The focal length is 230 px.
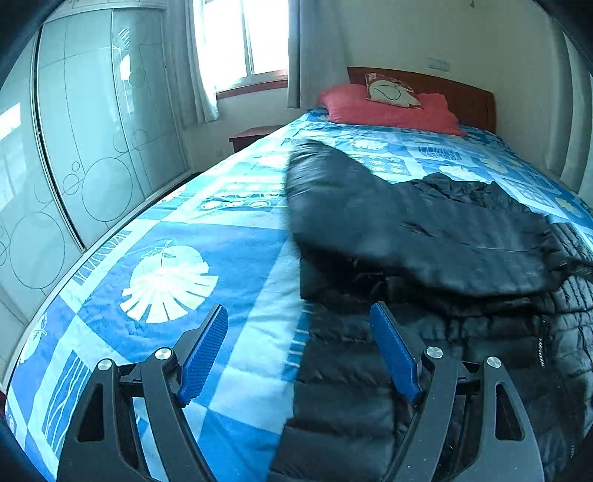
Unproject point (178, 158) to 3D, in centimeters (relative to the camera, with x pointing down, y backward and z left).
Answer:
(-93.9, -199.7, 126.9)

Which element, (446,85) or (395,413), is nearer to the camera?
(395,413)

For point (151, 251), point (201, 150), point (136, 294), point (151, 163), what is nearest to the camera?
point (136, 294)

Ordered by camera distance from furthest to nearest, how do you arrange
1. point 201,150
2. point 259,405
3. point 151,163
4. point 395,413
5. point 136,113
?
point 201,150 → point 151,163 → point 136,113 → point 259,405 → point 395,413

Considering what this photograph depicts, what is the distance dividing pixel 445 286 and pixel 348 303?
8.3cm

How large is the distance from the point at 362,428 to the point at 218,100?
2.253m

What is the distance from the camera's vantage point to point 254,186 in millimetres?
439

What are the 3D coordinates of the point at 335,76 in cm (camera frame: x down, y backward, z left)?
(-121.0, -124.8, -25.1)

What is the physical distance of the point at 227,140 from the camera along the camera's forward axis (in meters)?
1.869

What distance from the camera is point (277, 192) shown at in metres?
0.403

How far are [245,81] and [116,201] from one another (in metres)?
1.532

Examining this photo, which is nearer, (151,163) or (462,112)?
(462,112)

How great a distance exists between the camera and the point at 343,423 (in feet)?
0.359

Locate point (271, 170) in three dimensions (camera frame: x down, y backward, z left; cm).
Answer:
(-18.7, -52.3, 6.9)

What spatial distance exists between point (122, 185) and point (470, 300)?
7.138 feet

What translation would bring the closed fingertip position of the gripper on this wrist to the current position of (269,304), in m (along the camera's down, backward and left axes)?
(0.018, -0.075, 0.028)

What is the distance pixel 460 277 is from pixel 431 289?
0.031m

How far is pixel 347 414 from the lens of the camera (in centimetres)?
11.4

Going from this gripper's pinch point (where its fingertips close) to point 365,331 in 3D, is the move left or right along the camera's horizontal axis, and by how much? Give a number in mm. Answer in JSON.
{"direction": "right", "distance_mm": 50}

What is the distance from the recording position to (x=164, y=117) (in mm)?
1665

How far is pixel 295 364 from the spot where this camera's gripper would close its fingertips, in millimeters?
61

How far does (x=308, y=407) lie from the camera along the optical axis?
0.121 m

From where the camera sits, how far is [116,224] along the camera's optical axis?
57.57 inches

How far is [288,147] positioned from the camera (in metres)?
0.707

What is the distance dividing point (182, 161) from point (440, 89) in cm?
246.2

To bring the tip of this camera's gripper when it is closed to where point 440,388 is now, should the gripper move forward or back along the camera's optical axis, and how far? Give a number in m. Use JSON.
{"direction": "back", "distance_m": 0.082}

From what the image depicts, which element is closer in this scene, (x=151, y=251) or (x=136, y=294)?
(x=136, y=294)
